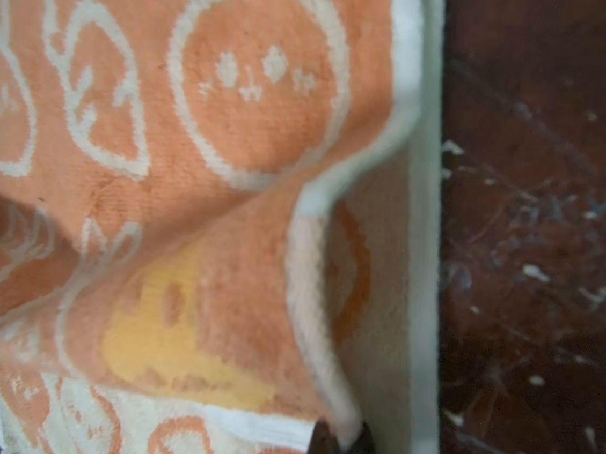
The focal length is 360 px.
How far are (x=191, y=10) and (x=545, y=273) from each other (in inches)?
3.90

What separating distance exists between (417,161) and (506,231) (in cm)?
2.2

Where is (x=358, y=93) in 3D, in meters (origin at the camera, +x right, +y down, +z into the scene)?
(0.012, -0.026, 0.076)

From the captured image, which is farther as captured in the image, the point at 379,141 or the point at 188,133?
the point at 188,133

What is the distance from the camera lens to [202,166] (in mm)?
103

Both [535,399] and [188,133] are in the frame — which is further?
[188,133]

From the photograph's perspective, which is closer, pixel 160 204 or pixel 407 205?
pixel 407 205

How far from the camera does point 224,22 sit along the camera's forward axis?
0.090m

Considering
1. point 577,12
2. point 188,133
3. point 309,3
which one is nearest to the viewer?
point 577,12

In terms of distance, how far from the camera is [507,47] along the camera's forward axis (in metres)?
0.062

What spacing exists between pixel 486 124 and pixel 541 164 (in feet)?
0.040

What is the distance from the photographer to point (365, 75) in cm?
7.5

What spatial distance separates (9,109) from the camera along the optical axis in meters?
0.150

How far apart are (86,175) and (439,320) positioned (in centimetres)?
12.2

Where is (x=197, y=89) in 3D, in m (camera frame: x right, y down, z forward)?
(-0.027, -0.034, 0.098)

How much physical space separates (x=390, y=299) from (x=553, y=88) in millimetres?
50

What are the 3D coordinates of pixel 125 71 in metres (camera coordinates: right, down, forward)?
(-0.051, -0.042, 0.111)

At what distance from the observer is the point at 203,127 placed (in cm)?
10.0

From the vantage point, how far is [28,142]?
0.148 metres

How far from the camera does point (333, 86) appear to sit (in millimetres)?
79

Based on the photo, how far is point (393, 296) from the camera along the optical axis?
0.267 feet

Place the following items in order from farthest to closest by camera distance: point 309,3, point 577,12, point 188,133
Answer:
1. point 188,133
2. point 309,3
3. point 577,12

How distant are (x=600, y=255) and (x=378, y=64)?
5.4 cm
